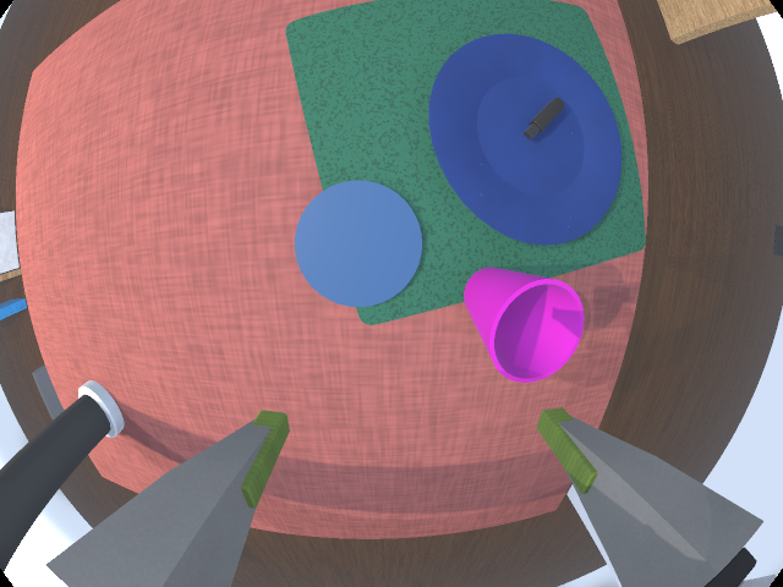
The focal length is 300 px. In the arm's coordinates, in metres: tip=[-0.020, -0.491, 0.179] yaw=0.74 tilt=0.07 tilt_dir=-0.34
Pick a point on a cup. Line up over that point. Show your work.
Cup: at (526, 322)
Going straight down, the gripper lands at: (391, 285)
Offset right in the image ≈ 0.106 m
Offset up in the image ≈ -0.019 m
Image right, in the arm's axes = (cos(yaw), sin(yaw)) = (cos(0.74), sin(0.74)) = (0.738, 0.674)
Image up, in the arm's axes = (-sin(yaw), cos(yaw)) = (-0.674, 0.738)
Move = offset right × image right + offset up × image up = 0.106 × (0.738, 0.674) + (-0.019) × (-0.674, 0.738) = (0.091, 0.057) m
Target = tip + move = (-0.020, -0.491) + (0.091, 0.057) = (0.071, -0.434) m
Distance to move = √(0.091² + 0.057²) = 0.107 m
Lined up before the move (within 0.02 m)? 0.107 ≥ 0.02, so no
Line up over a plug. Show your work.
Plug: at (545, 118)
Going straight down, the gripper lands at: (391, 285)
Offset right in the image ≈ 0.123 m
Offset up in the image ≈ 0.149 m
Image right, in the arm's axes = (cos(yaw), sin(yaw)) = (cos(0.74), sin(0.74)) = (0.738, 0.674)
Image up, in the arm's axes = (-sin(yaw), cos(yaw)) = (-0.674, 0.738)
Move = offset right × image right + offset up × image up = 0.123 × (0.738, 0.674) + 0.149 × (-0.674, 0.738) = (-0.010, 0.193) m
Target = tip + move = (-0.020, -0.491) + (-0.010, 0.193) = (-0.030, -0.298) m
Distance to move = √((-0.010)² + 0.193²) = 0.193 m
Lined up before the move (within 0.02 m)? 0.193 ≥ 0.02, so no
